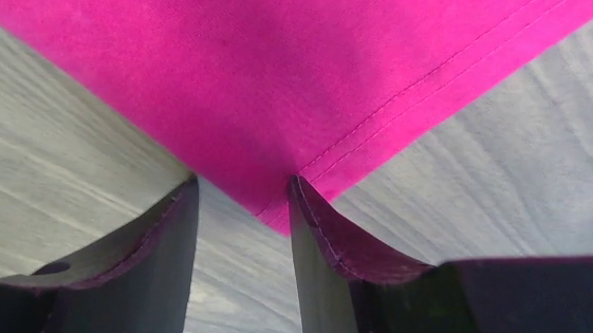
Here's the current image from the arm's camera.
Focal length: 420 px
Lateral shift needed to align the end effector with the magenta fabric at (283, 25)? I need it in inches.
0.5 in to the right
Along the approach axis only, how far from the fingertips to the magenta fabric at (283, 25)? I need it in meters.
0.019 m
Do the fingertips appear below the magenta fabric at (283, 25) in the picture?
yes
